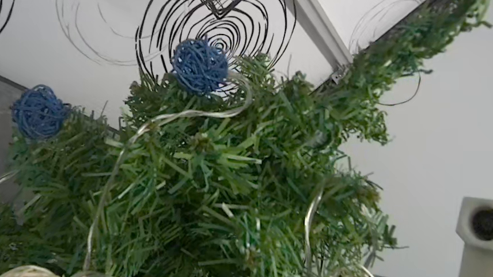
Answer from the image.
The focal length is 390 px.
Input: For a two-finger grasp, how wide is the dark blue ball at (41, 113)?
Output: Approx. 28 millimetres.
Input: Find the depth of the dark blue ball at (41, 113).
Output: Approx. 222 millimetres.
